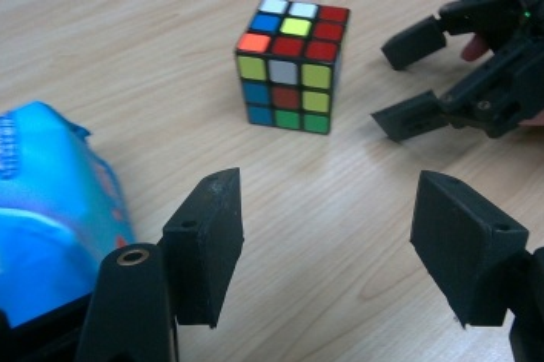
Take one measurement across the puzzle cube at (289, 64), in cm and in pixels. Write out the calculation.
Physical size ≈ 5.6 cm
Opposite edges: (236, 57), (338, 71)
Apparent size = √((338 - 236)² + (71 - 57)²) = 103 px
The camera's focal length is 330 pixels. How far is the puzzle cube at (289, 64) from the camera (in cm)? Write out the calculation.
Distance from the camera = focal length × physical size / apparent size = 330 × 5.6 / 103 = 17.9 cm
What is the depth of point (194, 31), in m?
0.28
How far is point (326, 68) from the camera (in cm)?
17.5
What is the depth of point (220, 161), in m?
0.21
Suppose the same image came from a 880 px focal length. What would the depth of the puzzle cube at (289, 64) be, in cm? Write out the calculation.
Distance from the camera = focal length × physical size / apparent size = 880 × 5.6 / 103 = 47.8 cm
